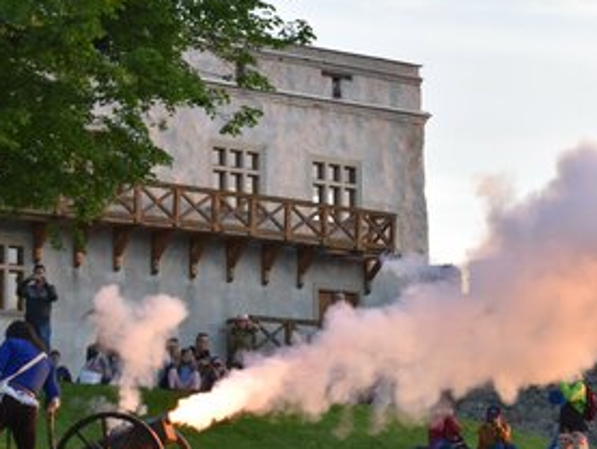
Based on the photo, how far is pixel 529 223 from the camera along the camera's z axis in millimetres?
30017

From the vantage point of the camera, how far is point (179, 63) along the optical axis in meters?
33.0

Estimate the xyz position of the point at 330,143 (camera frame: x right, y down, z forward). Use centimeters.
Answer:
(82, -205, 5508)

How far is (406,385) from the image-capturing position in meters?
30.5

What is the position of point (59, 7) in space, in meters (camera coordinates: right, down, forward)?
(-3.01, -2.73, 27.63)

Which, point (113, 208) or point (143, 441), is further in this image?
point (113, 208)

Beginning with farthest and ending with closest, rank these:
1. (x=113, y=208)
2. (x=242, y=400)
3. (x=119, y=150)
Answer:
(x=113, y=208) → (x=119, y=150) → (x=242, y=400)

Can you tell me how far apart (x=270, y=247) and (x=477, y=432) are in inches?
670

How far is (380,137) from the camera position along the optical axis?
5592 centimetres

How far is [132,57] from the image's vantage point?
3061 centimetres

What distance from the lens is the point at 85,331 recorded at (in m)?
48.3

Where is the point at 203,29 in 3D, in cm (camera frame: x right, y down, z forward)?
(-148, -305, 3416)

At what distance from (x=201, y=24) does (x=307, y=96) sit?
21.1 metres

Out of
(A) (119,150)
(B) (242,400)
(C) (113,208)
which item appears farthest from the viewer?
(C) (113,208)

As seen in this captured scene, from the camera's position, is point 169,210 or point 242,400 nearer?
point 242,400

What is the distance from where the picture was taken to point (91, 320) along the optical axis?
4822cm

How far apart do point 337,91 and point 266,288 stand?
22.0 ft

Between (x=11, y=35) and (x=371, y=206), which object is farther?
(x=371, y=206)

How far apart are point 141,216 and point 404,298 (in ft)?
62.7

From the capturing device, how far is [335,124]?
181ft

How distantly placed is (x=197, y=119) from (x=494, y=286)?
922 inches

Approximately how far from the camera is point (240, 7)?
34573 mm

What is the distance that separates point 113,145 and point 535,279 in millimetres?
6705
